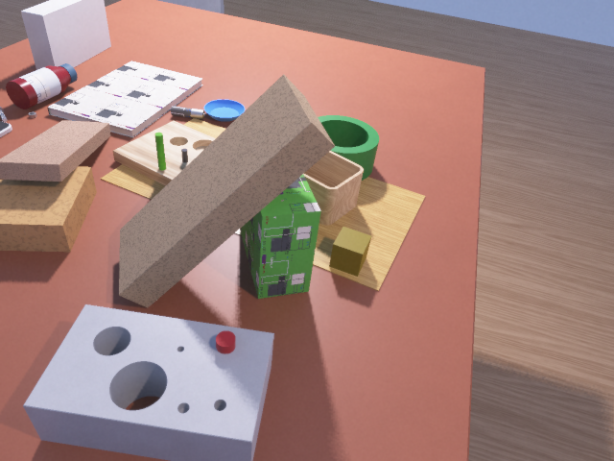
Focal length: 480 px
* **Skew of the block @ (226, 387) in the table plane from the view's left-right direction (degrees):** 6
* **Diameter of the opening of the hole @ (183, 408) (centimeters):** 0.8
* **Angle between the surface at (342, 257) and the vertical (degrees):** 0
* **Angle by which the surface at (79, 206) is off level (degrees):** 90
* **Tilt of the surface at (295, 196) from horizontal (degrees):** 0
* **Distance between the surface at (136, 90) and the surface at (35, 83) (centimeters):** 14.4
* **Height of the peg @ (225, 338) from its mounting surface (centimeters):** 0.9
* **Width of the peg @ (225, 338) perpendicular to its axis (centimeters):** 1.5
